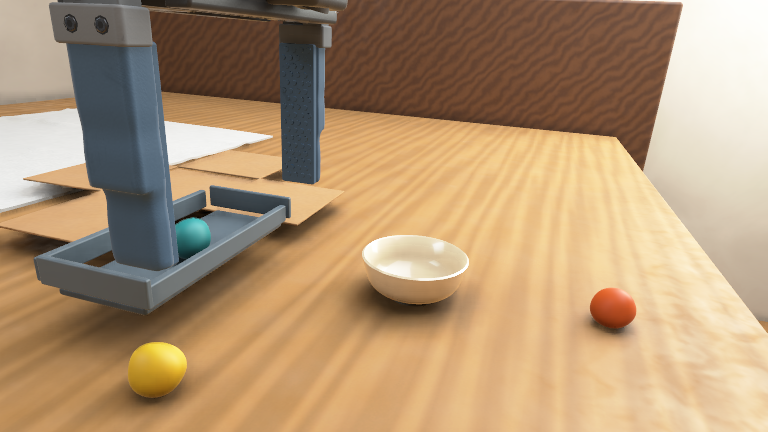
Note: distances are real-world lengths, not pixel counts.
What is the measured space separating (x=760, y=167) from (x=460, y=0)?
135.5 centimetres

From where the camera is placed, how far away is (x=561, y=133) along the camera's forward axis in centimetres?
156.4

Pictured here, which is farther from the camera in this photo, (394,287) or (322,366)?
(394,287)

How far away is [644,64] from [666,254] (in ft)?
3.416

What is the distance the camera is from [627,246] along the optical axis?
680 mm

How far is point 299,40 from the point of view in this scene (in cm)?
25.5

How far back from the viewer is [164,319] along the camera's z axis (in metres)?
0.449

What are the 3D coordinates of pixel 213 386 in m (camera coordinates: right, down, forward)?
(-0.129, 0.129, 0.368)

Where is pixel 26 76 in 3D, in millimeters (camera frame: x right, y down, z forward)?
(-1146, -447, 1565)

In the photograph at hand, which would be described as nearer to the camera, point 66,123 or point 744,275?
point 66,123

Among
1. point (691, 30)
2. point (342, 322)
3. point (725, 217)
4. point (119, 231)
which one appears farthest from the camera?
point (725, 217)

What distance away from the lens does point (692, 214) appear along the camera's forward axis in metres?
2.019

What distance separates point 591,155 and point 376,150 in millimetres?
560

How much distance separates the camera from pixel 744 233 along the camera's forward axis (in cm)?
198.2

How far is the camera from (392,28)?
1665mm

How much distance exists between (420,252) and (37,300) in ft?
1.262

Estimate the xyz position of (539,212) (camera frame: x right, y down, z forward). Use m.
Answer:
(0.255, -0.006, 0.800)

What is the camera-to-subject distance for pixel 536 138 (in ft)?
4.766

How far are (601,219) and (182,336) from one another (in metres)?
0.643

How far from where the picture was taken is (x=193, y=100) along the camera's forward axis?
182.3 cm

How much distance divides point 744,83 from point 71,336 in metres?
2.226

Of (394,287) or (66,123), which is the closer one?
(394,287)

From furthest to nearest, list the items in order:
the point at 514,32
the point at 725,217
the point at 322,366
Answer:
the point at 725,217
the point at 514,32
the point at 322,366
